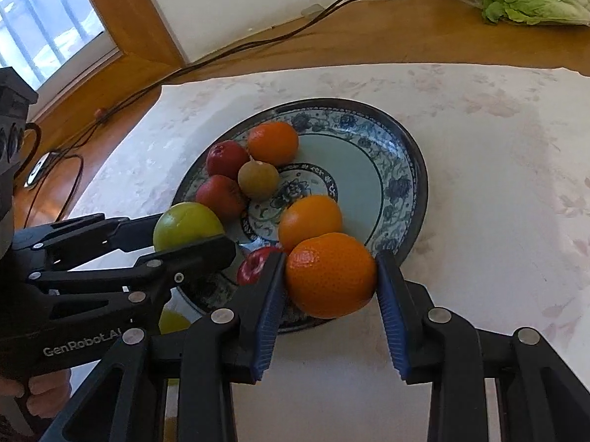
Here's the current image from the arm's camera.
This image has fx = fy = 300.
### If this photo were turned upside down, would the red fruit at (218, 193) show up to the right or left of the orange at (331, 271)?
right

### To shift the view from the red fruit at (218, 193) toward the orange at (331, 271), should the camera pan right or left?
right

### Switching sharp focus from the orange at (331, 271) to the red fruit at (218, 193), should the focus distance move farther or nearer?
farther

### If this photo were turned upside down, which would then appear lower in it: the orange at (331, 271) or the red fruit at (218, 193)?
the red fruit

